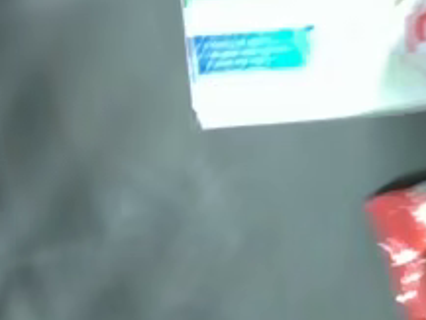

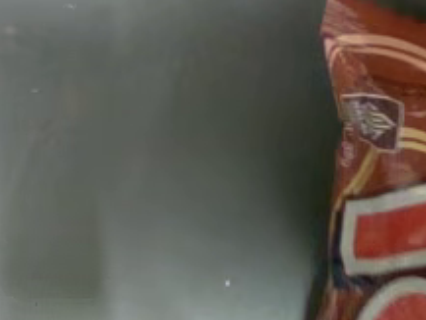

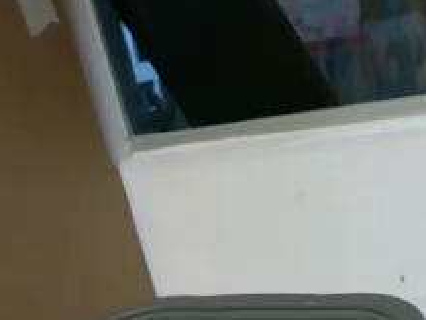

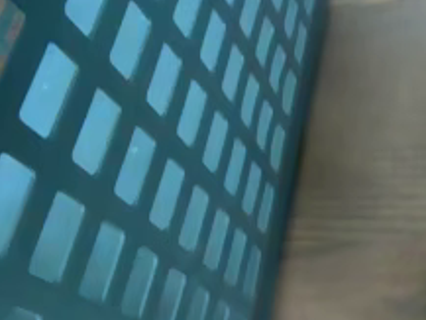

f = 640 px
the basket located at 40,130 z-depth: 19 cm
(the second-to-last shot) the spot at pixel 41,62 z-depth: 78 cm
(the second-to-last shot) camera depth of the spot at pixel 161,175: 86 cm
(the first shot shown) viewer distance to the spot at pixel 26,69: 24 cm
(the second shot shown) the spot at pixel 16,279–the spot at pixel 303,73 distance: 6 cm
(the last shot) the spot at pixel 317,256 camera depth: 36 cm
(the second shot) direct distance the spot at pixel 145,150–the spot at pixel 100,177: 1 cm
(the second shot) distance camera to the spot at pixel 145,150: 12 cm
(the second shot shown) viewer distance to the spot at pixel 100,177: 12 cm
